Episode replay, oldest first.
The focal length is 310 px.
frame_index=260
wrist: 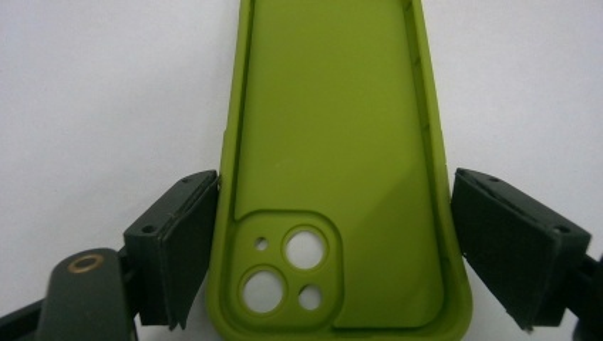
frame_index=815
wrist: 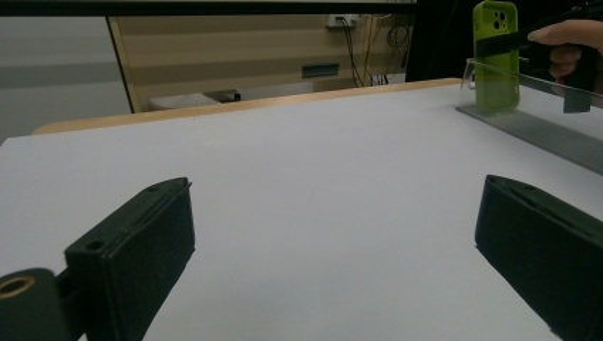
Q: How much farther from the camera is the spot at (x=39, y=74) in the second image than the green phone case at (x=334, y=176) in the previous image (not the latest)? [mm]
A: 1023 mm
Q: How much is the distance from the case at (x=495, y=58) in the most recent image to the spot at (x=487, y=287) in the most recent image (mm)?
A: around 375 mm
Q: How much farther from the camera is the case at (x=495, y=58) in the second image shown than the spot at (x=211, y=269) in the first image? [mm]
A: 353 mm
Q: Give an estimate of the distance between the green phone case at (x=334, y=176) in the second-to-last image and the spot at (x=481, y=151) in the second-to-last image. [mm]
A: around 64 mm
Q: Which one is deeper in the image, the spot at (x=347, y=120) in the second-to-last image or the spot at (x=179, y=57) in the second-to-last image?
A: the spot at (x=179, y=57) in the second-to-last image
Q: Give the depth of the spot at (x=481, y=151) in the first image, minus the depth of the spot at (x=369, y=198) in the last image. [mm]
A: -146 mm
